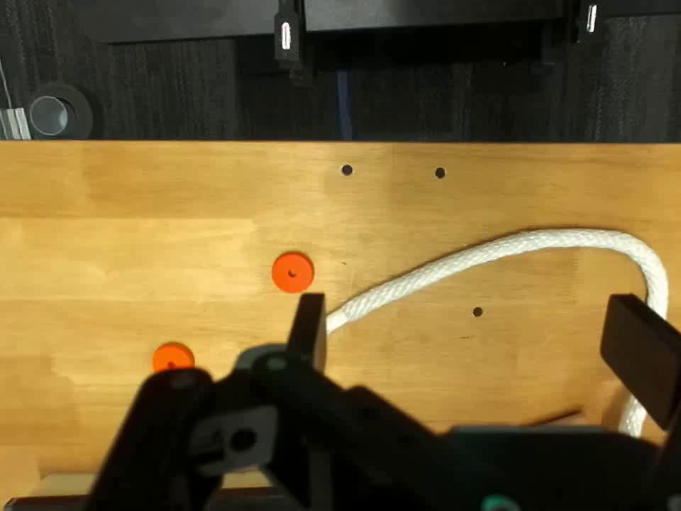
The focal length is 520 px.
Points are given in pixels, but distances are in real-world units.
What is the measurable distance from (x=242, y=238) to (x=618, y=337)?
371 mm

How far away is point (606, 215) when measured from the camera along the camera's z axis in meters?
0.45

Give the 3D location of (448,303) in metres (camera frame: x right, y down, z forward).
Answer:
(0.100, 0.044, 0.477)

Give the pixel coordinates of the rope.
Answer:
[518,245]

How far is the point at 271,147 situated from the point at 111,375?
0.888 feet

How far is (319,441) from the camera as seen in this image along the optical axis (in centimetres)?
9.3

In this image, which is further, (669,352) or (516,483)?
(669,352)

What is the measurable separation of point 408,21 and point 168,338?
35.7 cm

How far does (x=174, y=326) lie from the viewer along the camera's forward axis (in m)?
0.50

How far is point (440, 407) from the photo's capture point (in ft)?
1.65

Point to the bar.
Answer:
(43, 502)

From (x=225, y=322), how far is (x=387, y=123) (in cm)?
85.1

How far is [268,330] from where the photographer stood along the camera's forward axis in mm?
495

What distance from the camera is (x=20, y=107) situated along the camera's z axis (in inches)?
50.29

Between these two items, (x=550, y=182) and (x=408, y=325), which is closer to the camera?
(x=550, y=182)

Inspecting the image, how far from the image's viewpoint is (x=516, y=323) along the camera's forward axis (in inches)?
18.80

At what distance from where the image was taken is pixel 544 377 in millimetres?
488

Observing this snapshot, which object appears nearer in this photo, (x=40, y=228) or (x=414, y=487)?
(x=414, y=487)

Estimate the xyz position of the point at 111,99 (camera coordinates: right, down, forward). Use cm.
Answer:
(-53.5, -36.8, 126.1)
